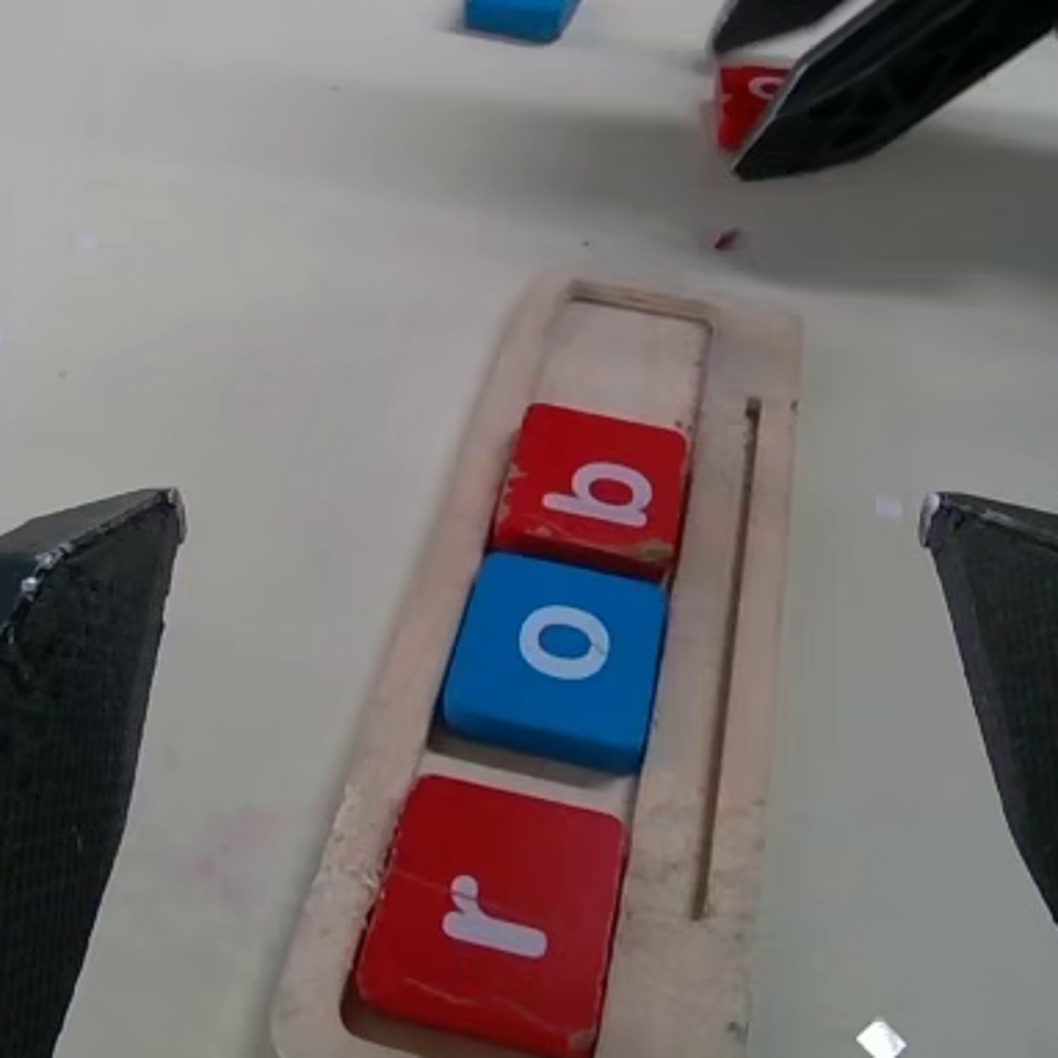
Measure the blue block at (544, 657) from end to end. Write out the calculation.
Actual size: about 3.2 cm
Edge pixels: (457, 638), (657, 683)
Size in the image = sqrt((657 - 457)^2 + (683 - 638)^2) = 205 px
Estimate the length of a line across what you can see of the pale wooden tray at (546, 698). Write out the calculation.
Actual size: about 6.3 cm
Edge pixels: (374, 685), (770, 717)
Size in the image = sqrt((770 - 374)^2 + (717 - 685)^2) = 397 px
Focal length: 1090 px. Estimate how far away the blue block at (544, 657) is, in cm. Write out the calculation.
Depth = focal length * actual size / size in the image = 1090 * 3.2 / 205 = 17.0 cm
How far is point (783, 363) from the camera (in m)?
0.23
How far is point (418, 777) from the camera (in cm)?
16.3
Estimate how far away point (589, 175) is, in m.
0.28
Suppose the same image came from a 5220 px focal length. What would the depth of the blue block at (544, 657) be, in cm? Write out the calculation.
Depth = focal length * actual size / size in the image = 5220 * 3.2 / 205 = 81.5 cm
